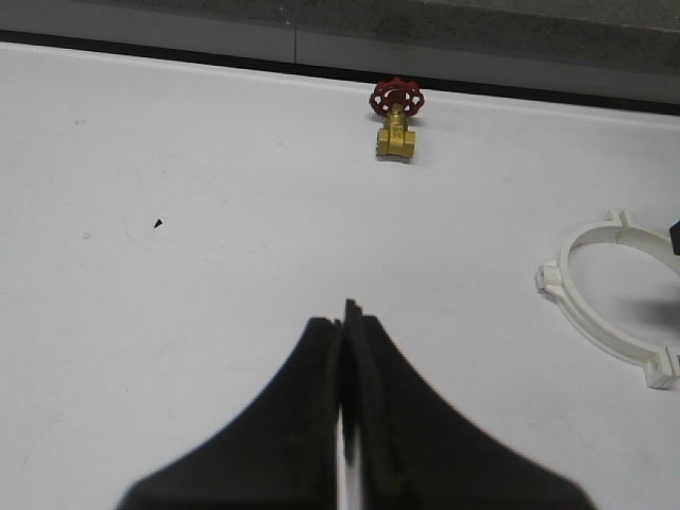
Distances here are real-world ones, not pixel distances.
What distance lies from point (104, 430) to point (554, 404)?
10.89 inches

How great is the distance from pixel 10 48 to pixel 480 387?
1.823 ft

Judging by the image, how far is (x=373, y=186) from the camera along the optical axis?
18.07 inches

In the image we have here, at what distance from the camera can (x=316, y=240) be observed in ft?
1.35

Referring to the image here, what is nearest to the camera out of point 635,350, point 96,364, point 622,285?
point 96,364

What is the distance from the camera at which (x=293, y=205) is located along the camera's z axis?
43.5 centimetres

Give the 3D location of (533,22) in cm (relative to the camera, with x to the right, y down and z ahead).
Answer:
(18.2, -19.6, 49.4)

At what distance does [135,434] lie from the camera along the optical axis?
0.30 meters

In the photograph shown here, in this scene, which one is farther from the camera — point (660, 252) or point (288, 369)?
point (660, 252)

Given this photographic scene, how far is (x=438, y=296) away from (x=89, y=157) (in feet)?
1.03

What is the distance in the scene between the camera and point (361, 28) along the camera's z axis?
51.8cm

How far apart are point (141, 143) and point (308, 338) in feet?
1.33

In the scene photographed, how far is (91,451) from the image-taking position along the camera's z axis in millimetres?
296

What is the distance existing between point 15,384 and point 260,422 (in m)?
0.31

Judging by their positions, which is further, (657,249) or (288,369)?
(657,249)

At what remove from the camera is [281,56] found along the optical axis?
0.55 metres

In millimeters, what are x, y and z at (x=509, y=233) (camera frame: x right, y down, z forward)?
(141, 1, 437)

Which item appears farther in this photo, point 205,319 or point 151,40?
point 151,40

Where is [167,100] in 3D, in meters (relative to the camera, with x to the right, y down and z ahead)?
(-0.169, -0.127, 0.509)

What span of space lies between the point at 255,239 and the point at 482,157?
0.766 ft

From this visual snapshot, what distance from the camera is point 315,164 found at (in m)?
0.47

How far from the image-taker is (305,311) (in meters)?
0.37

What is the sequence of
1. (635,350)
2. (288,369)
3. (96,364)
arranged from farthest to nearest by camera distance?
(635,350), (96,364), (288,369)
